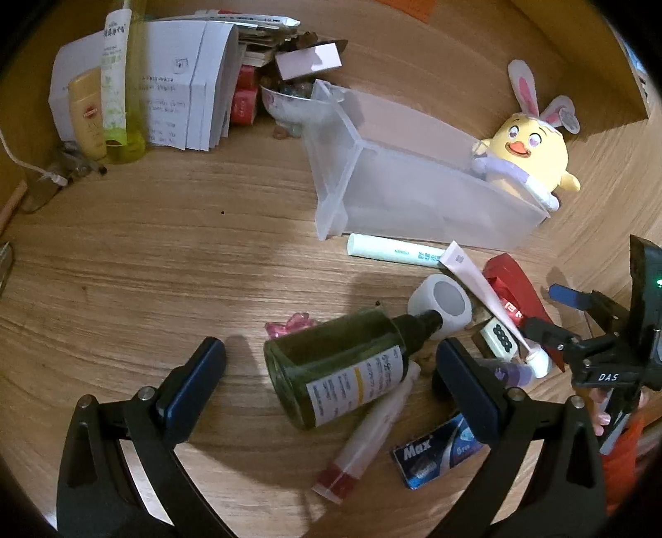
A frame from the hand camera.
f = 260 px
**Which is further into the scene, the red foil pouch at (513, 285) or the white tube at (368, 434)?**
The red foil pouch, it's more distant.

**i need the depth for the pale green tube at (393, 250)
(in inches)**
Roughly 6.9 inches from the viewpoint.

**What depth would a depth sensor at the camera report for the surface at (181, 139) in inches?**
About 7.6 inches from the camera.

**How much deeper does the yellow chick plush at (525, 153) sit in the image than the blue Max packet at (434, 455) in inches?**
The gap is 7.3 inches.

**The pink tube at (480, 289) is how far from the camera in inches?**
That's 6.3 inches.

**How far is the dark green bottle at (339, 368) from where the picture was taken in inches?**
I'd estimate 3.4 inches.

